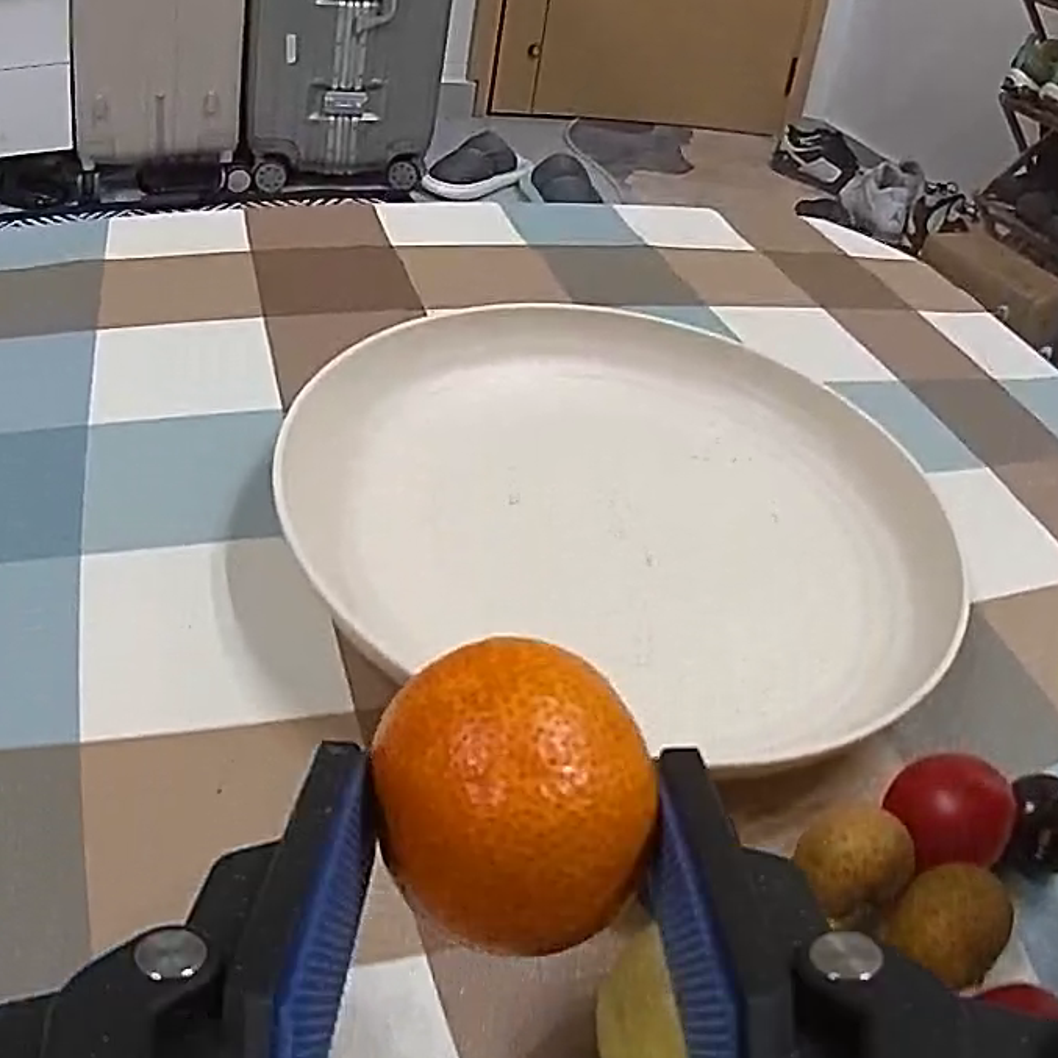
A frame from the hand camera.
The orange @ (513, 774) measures 3.2 centimetres across.
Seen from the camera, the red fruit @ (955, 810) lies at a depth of 18.9 centimetres.
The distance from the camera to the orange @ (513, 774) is 10.3 centimetres.
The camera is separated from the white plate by 30.0 centimetres.
